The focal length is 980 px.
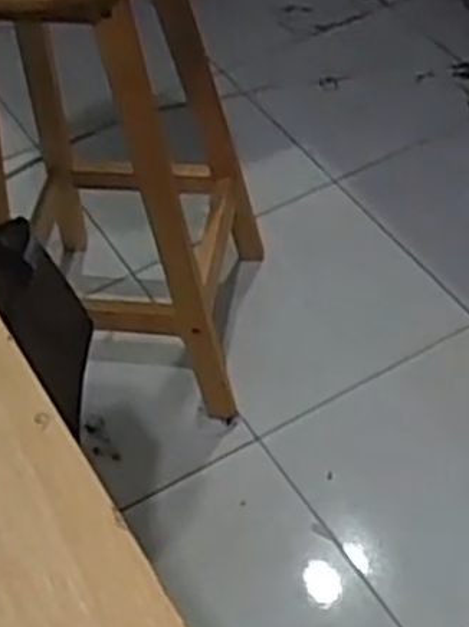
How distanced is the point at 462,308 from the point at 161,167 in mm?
565

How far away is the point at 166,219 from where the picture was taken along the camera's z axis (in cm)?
121.2

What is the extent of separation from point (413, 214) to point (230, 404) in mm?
482

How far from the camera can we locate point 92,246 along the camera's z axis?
1.609m

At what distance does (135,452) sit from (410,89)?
2.883 feet

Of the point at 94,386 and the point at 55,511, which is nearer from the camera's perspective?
the point at 55,511

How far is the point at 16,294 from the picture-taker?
785 millimetres

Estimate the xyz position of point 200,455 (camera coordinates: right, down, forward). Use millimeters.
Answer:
(-48, 199, 1371)

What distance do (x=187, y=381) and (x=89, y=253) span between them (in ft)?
0.979

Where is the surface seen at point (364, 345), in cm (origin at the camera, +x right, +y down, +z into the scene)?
(19.2, 4.8, 144.6)

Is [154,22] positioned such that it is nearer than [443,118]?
Yes

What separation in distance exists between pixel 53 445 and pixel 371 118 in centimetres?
142.2

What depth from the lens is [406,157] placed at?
1.716m

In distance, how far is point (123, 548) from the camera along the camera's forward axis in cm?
41.0

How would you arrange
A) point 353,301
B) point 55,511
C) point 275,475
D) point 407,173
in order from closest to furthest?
1. point 55,511
2. point 275,475
3. point 353,301
4. point 407,173

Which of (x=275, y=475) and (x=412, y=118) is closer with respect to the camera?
(x=275, y=475)

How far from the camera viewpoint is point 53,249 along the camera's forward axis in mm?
1642

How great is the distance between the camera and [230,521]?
1278 millimetres

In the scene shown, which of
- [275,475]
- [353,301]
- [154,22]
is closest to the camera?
[154,22]

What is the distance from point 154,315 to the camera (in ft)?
4.204

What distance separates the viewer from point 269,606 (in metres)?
1.201

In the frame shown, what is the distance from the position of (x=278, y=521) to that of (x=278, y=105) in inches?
31.49

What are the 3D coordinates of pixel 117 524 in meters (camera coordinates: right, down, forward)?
(-0.051, 0.091, 0.419)
